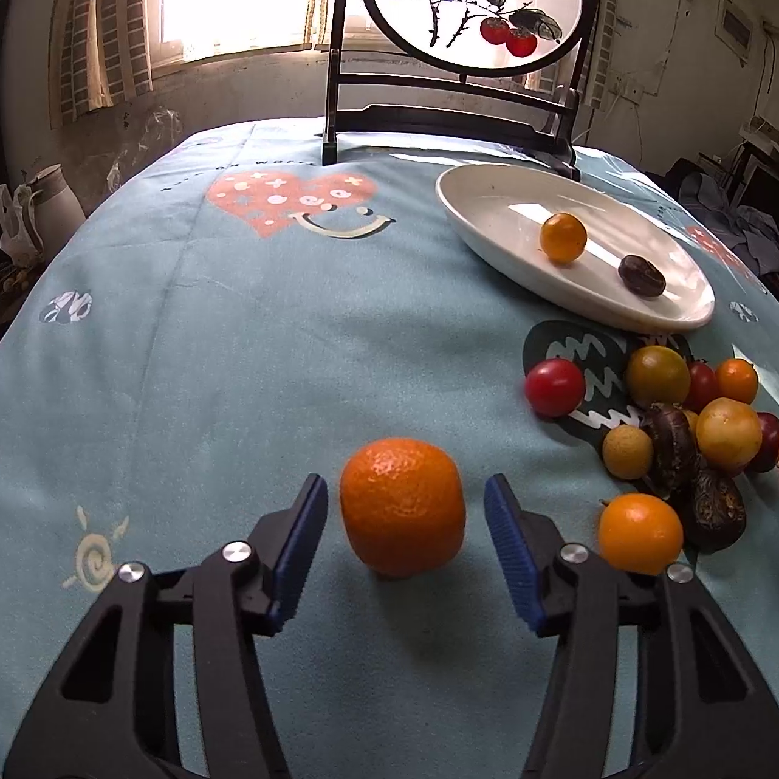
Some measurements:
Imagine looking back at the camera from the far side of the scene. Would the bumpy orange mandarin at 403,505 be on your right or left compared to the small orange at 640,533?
Right.

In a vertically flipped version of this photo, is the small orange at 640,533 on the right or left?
Right.

